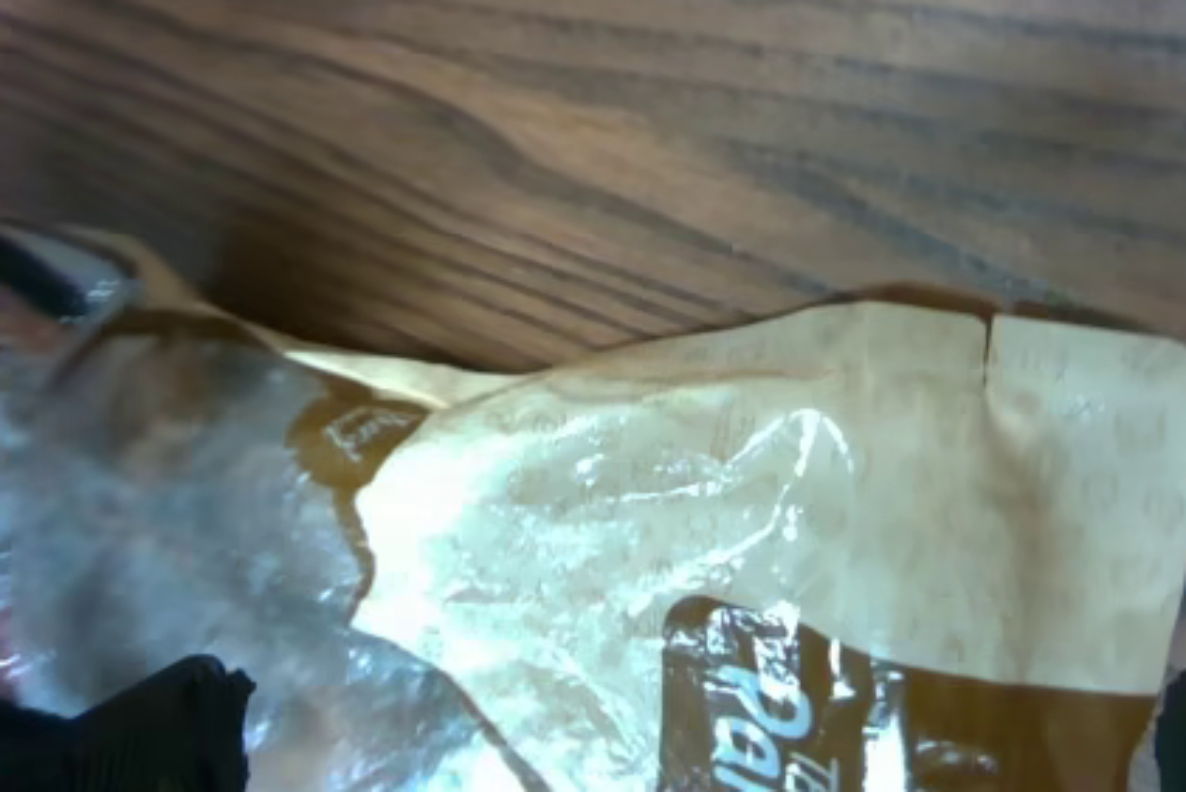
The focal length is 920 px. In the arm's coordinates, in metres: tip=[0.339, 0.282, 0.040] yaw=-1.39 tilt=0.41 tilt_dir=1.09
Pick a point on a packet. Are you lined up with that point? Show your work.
Packet: at (691, 610)
Where the gripper would land: (802, 592)
Error right in the picture ≈ -0.016 m
Error up in the picture ≈ -0.004 m
Picture right, in the arm's axes = (cos(yaw), sin(yaw)) = (cos(-1.39), sin(-1.39)) = (0.180, -0.984)
Picture up, in the arm's axes = (-sin(yaw), cos(yaw)) = (0.984, 0.180)
Move = error right * picture right + error up * picture up = -0.016 * (0.180, -0.984) + (-0.004) * (0.984, 0.180) = (-0.007, 0.015) m
New position = tip + move = (0.339, 0.282) + (-0.007, 0.015) = (0.332, 0.297) m
Length of the move = sqrt((-0.007)^2 + 0.015^2) = 0.017 m
Lined up (within 0.02 m)? 0.017 < 0.02, so yes
